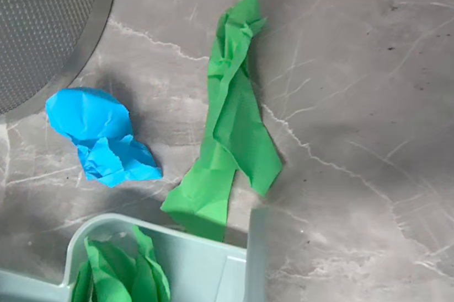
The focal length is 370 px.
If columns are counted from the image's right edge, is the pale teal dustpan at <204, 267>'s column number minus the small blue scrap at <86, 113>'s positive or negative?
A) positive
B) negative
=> B)
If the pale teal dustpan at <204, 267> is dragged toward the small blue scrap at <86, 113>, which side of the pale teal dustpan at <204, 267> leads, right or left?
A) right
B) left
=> B)
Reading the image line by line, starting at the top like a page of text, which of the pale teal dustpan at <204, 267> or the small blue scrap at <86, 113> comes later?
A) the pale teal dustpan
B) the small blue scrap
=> A)
